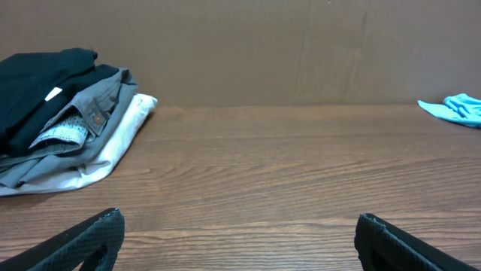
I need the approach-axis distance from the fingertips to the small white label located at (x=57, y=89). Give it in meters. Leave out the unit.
0.265
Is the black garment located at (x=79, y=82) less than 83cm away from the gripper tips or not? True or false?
True.
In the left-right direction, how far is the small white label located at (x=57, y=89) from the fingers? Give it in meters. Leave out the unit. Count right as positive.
-0.260
